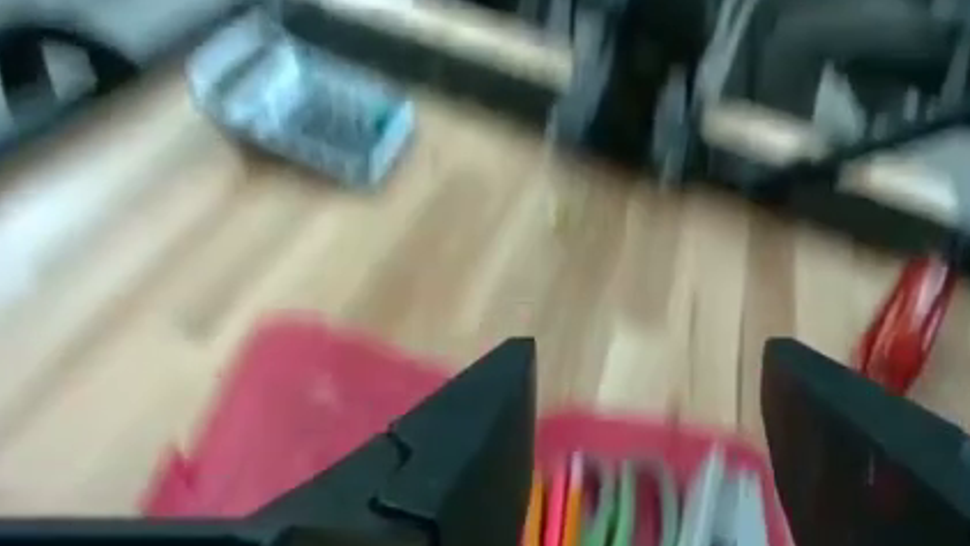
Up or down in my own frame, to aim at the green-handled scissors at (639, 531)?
down
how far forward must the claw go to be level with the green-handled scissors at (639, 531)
225 mm
